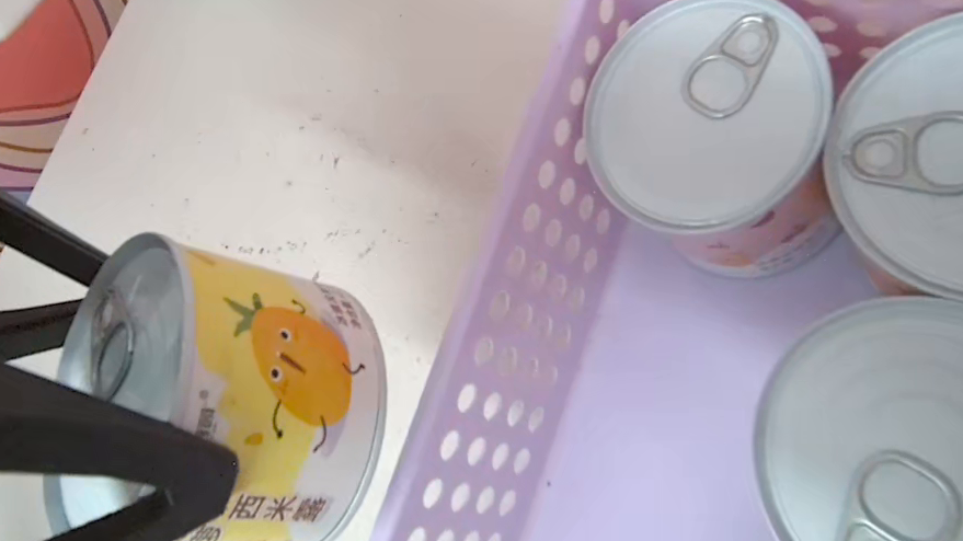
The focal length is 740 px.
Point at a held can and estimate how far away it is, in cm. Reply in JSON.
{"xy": [245, 400], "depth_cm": 18.4}
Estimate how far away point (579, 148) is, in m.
0.26
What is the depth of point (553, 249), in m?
0.26
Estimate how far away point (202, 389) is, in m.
0.18
